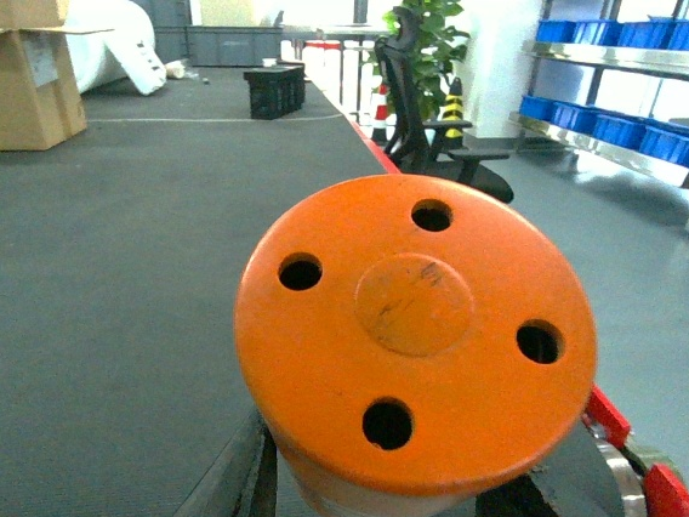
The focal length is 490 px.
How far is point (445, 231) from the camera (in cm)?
6.8
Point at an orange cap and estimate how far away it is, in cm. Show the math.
Pixel: (416, 335)
Opposite edges: (262, 412), (566, 260)
Apparent span = √((566 - 262)² + (412 - 260)²) = 340 px
True span ≈ 4.7 cm
Depth = focal length · true span / apparent span = 490 · 4.7 / 340 = 6.8 cm
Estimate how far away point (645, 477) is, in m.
0.386
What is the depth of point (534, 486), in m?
0.077
